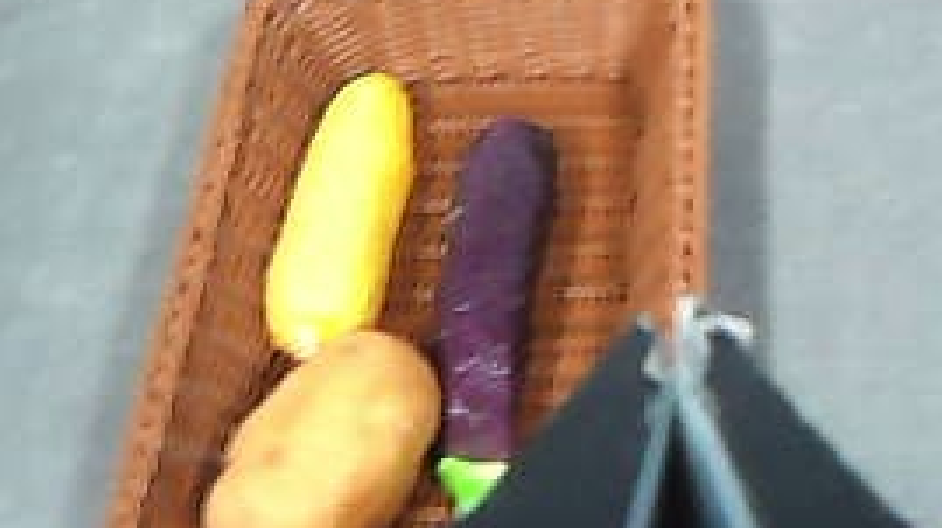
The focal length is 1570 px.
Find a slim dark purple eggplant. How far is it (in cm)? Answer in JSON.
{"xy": [506, 190], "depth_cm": 59.6}
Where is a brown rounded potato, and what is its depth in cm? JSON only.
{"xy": [320, 470], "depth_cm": 50.7}
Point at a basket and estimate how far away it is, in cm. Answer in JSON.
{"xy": [583, 40], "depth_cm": 67.4}
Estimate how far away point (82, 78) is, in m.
0.70
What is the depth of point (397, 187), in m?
0.61
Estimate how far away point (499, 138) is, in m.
0.61
